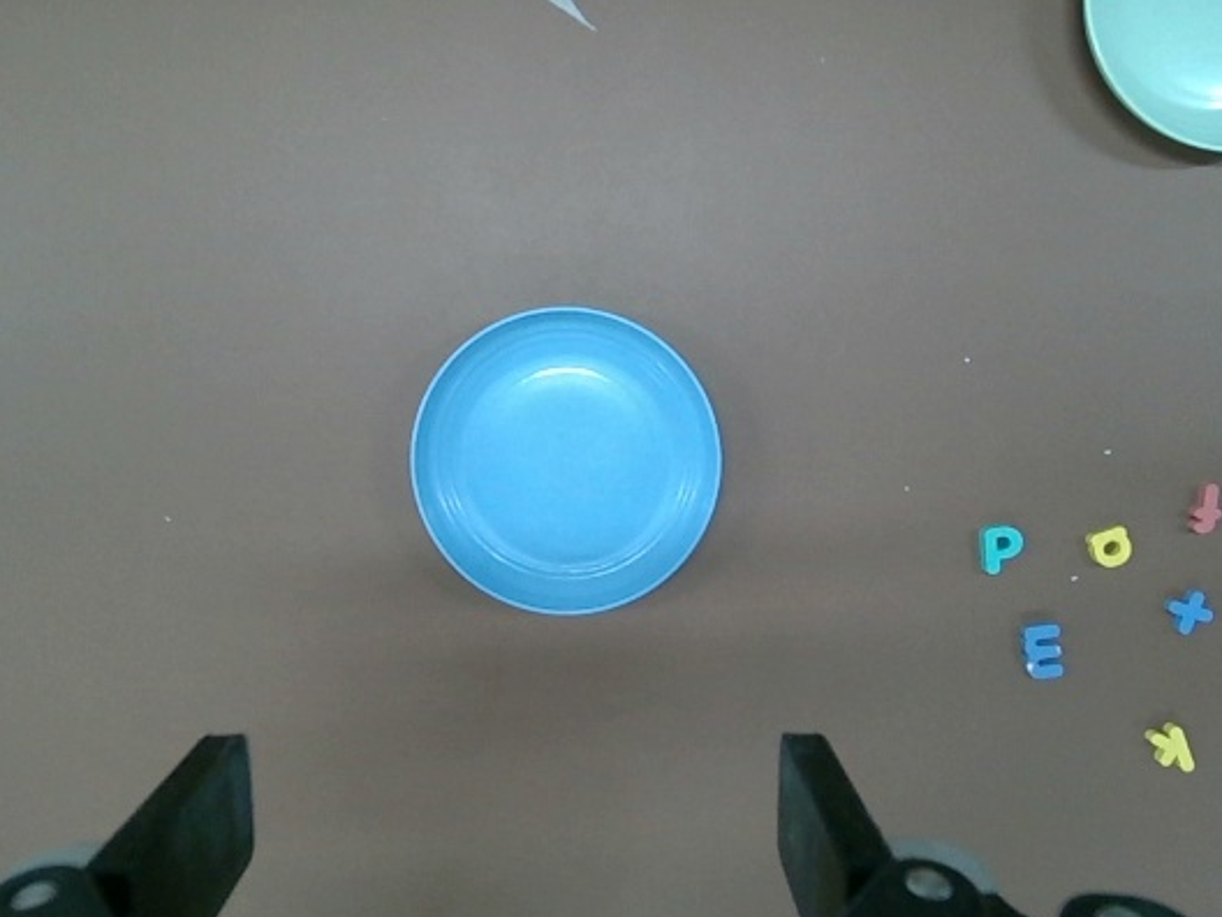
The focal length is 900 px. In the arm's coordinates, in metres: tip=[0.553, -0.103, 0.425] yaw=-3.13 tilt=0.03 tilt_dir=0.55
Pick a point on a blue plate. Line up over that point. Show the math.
Blue plate: pixel (563, 457)
Spot straight below the gripper: (575, 443)
Error right in the picture: about -0.008 m
Error up in the picture: about -0.009 m
Picture right, in the arm's axes = (cos(yaw), sin(yaw)) = (cos(-3.13), sin(-3.13)) = (-1.000, -0.012)
Picture up, in the arm's axes = (-sin(yaw), cos(yaw)) = (0.012, -1.000)
Move = error right * picture right + error up * picture up = -0.008 * (-1.000, -0.012) + (-0.009) * (0.012, -1.000) = (0.008, 0.009) m
Goal = tip + move = (0.553, -0.103) + (0.008, 0.009) = (0.561, -0.094) m
Distance to move = sqrt(0.008^2 + 0.009^2) = 0.012 m
Lined up already (within 0.02 m)? 0.012 < 0.02, so yes
